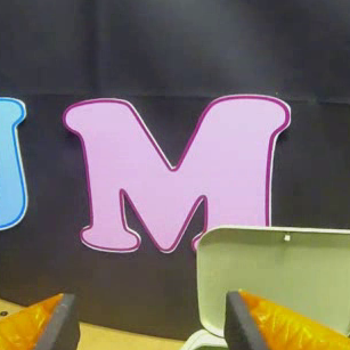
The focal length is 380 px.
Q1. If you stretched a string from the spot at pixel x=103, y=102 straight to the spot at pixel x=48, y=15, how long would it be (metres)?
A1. 0.195

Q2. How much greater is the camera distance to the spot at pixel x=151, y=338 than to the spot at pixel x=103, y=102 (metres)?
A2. 0.244

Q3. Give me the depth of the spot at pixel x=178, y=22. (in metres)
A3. 0.485

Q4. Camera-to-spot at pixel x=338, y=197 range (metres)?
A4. 0.509

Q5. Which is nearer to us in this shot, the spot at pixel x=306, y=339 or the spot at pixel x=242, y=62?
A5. spot at pixel x=306, y=339

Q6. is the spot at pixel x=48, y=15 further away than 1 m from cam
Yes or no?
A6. no

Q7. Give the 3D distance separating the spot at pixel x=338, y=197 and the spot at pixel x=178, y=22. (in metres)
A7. 0.370

